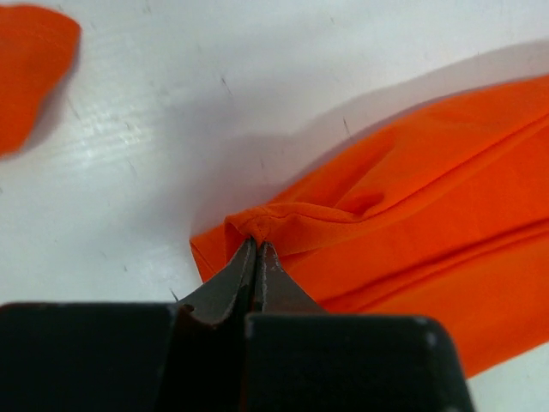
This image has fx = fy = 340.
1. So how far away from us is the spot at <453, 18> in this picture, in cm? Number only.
23.6
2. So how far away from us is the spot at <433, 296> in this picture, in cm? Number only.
27.3
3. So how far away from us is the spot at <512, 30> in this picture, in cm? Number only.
25.1
